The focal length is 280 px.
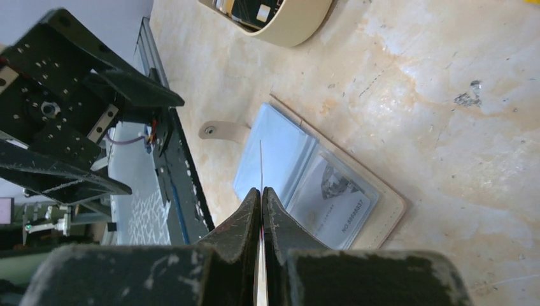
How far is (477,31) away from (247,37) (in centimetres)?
21.5

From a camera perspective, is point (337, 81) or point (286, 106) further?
point (286, 106)

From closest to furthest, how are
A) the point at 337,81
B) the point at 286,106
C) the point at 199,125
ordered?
the point at 337,81 < the point at 286,106 < the point at 199,125

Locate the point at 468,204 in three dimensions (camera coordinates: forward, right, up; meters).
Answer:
(0.130, 0.094, -0.024)

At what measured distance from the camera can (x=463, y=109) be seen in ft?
0.437

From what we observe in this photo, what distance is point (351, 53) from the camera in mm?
187

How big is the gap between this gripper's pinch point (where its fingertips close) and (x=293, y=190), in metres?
0.069

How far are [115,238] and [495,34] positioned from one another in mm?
949

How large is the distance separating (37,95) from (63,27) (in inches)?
2.43

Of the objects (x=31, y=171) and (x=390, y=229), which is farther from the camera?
(x=31, y=171)

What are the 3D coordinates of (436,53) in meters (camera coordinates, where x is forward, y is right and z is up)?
(0.144, 0.088, 0.053)

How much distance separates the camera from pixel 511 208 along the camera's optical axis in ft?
0.384

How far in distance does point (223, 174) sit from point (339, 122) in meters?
0.173

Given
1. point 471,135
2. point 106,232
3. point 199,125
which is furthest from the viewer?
point 106,232

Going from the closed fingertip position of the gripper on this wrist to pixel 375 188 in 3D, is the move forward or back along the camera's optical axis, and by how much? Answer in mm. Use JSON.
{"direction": "forward", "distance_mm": 19}

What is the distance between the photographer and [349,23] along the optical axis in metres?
0.188

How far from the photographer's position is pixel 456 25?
13.7 centimetres

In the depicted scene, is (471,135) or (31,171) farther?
(31,171)

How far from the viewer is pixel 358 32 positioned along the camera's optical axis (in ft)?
0.601

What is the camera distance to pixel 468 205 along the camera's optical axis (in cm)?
13.0

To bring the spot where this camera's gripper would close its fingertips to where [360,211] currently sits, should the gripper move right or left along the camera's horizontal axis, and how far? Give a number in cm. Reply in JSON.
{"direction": "right", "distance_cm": 6.0}

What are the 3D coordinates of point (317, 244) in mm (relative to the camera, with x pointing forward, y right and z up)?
(76, 13, -25)

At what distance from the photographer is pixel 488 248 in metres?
0.123

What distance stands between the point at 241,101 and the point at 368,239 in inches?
7.56

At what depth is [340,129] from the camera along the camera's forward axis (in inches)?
7.55

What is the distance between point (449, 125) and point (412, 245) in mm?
66

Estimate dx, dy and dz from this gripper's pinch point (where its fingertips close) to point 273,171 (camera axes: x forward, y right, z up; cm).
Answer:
(8.3, 0.7, 0.7)
